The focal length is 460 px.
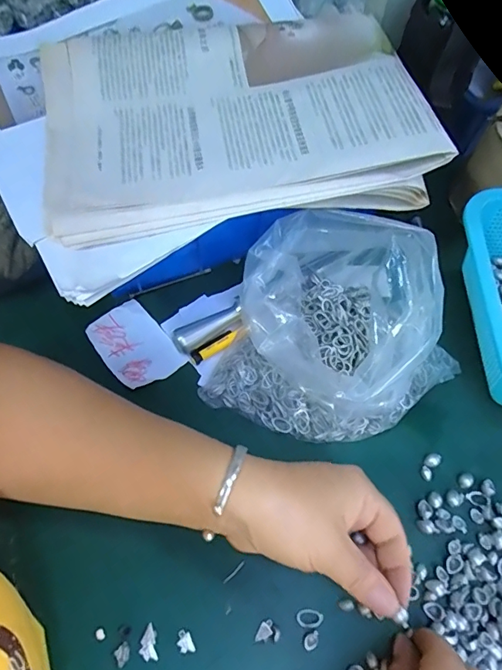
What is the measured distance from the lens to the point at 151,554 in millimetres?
305

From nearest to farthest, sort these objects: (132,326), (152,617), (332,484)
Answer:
(332,484) < (152,617) < (132,326)

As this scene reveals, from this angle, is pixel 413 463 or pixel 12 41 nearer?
pixel 413 463

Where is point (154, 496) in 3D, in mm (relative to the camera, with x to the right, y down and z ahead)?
(-56, 94, 267)

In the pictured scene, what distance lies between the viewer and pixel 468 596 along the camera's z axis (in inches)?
11.99

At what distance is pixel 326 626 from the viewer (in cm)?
29.4

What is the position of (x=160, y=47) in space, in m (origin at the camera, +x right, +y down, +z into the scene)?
(-0.073, -0.233, 0.372)

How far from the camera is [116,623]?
28.8 centimetres

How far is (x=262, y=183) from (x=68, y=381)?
0.594 feet

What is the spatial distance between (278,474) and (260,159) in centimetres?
21.2

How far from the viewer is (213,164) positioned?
32.3 cm

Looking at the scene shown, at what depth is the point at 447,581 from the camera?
12.10 inches

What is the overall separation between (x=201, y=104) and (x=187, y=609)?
359mm

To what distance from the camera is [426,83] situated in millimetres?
365

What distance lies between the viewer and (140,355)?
1.215ft

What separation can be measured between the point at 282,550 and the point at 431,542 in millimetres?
135

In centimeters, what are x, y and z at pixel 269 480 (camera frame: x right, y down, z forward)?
(1.0, 8.1, 25.4)

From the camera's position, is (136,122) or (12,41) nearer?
(136,122)

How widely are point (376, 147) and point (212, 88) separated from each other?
14.0 centimetres

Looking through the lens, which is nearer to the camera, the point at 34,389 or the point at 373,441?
the point at 34,389

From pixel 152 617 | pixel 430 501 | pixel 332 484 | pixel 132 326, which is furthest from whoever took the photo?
pixel 132 326

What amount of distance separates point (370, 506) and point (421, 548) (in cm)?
8.9

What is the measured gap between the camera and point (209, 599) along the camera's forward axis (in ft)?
0.974
